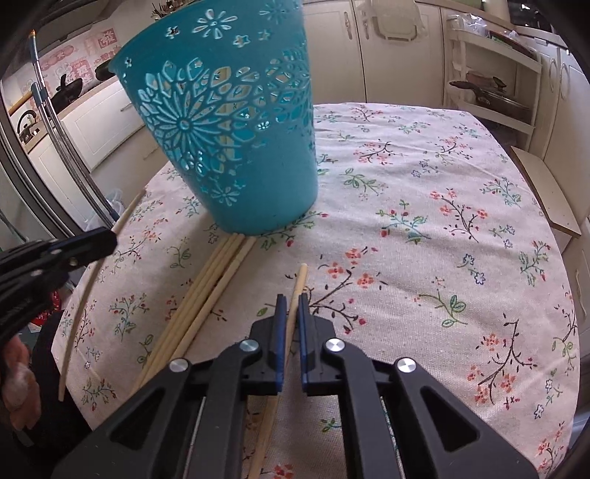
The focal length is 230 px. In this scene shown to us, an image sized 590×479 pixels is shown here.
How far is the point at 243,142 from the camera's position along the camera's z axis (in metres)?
0.110

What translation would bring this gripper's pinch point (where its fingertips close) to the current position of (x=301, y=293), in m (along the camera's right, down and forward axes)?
(0.003, -0.009, 0.002)

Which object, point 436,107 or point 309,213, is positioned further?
point 436,107

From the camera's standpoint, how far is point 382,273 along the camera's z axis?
13.1cm

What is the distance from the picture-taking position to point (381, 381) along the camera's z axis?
0.217 feet

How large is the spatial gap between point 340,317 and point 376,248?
0.053 m

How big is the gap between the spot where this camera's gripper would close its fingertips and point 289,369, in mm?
36

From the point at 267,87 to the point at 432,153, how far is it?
0.190 meters

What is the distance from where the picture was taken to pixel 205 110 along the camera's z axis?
0.294 feet

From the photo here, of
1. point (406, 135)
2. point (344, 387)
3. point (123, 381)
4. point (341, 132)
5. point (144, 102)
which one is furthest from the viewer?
point (341, 132)

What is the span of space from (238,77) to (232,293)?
0.127m

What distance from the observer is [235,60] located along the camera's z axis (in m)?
0.074

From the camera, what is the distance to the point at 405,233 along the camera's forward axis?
0.472 feet

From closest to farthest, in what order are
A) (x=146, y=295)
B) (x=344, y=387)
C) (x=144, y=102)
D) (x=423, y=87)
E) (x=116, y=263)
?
(x=344, y=387)
(x=144, y=102)
(x=146, y=295)
(x=116, y=263)
(x=423, y=87)

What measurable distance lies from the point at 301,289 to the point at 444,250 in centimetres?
9.9

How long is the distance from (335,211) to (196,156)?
107 mm

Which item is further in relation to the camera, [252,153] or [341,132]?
[341,132]

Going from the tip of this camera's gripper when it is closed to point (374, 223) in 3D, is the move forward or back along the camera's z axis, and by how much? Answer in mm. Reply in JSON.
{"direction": "forward", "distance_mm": 26}

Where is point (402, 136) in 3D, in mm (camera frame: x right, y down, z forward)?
(127, -130, 223)

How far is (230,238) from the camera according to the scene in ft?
0.566

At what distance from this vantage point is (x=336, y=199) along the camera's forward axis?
18.0 centimetres

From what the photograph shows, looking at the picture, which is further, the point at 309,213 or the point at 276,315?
the point at 309,213

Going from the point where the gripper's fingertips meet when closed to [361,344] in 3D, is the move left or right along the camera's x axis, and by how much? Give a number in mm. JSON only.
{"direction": "right", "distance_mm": 34}

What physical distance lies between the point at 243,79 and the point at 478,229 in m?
0.182

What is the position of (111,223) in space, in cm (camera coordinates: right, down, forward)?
(-56.6, -7.1, 52.8)

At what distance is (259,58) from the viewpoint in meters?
0.078

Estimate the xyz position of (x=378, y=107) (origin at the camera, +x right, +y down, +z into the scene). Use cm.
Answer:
(12.9, -21.6, 28.5)
